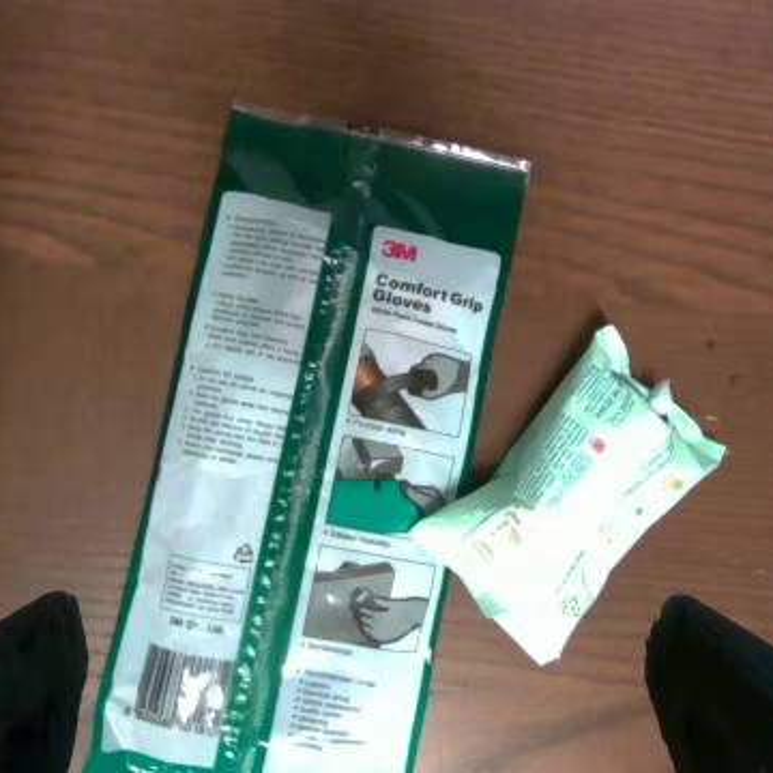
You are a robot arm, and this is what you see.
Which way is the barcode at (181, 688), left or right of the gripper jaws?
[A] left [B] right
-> A
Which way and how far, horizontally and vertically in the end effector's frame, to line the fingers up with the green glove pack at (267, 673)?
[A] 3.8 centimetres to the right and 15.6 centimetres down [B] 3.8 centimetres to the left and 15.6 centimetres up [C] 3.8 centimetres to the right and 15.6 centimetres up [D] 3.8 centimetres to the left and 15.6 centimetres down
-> D
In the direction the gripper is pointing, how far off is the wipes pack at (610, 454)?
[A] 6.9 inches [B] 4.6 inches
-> A
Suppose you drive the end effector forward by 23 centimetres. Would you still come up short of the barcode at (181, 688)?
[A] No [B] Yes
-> A
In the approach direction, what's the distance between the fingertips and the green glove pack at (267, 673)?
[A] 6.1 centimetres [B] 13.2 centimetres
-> B
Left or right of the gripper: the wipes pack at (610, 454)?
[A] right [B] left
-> A
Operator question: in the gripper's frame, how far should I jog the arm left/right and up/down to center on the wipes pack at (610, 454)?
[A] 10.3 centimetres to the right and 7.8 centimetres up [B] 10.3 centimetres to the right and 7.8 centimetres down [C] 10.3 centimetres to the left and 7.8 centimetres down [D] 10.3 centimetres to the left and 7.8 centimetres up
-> B
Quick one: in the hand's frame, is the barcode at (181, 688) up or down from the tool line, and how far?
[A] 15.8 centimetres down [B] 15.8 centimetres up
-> A
